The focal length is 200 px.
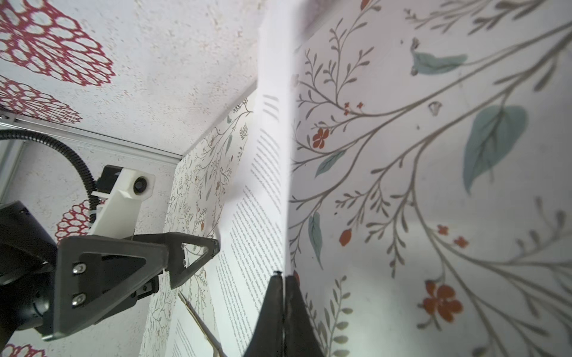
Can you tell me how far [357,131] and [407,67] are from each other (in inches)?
1.57

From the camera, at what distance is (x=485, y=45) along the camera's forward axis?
8.3 cm

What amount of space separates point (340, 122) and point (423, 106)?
5.0cm

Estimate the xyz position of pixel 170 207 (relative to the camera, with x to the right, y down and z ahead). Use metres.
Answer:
(-0.344, 0.097, 0.604)

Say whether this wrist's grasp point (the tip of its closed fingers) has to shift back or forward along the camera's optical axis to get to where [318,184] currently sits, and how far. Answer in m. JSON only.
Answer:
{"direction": "forward", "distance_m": 0.048}

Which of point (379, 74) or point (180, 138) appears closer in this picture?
point (379, 74)

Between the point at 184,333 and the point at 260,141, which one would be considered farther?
the point at 184,333

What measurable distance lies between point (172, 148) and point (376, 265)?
718 millimetres

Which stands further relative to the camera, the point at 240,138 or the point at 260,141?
the point at 240,138

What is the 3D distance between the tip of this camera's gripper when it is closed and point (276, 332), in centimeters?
3.2

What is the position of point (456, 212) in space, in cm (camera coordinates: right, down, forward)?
(6.9, 1.5, 8.0)

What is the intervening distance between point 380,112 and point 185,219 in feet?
1.429

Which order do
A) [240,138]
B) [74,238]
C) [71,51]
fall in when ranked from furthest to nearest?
[71,51] → [240,138] → [74,238]

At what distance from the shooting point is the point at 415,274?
8.7cm

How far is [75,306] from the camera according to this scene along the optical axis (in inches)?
5.84

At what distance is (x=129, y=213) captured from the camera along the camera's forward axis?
0.234 meters

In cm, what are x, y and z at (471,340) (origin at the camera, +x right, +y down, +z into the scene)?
(6.6, 5.5, 7.0)

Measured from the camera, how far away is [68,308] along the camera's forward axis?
14.5 cm

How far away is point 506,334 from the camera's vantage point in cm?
6.4

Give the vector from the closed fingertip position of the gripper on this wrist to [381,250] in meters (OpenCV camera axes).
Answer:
(0.050, -0.015, 0.006)

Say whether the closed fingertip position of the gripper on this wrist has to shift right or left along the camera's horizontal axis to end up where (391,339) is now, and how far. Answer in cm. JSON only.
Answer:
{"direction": "right", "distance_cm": 4.9}

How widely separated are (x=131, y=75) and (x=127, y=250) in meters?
0.316

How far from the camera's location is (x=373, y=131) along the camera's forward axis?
0.117 m

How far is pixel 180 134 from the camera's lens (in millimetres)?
559

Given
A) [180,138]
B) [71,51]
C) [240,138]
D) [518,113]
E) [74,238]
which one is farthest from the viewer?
[180,138]

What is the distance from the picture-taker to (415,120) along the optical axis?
9.9cm

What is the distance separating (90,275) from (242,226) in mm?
127
